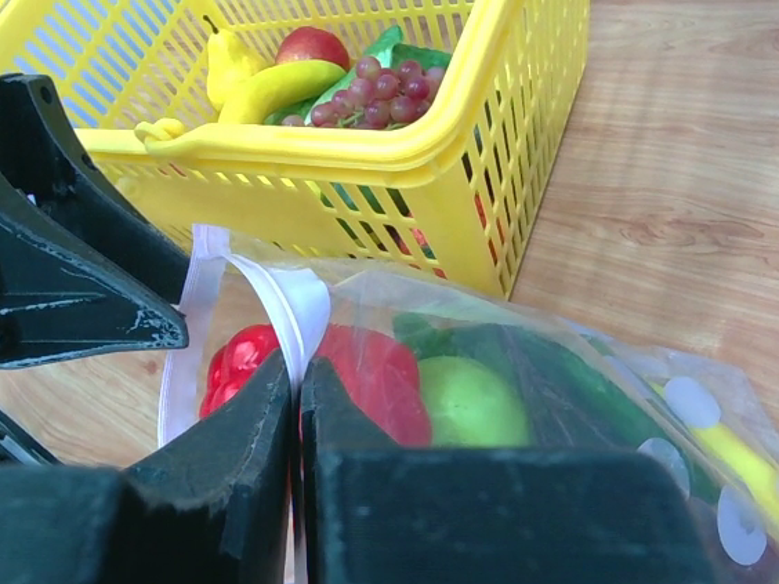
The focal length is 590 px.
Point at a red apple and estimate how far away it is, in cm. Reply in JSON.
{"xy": [310, 43], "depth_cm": 55.2}
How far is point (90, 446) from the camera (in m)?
0.539
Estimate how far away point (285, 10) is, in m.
0.577
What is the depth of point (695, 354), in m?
0.361
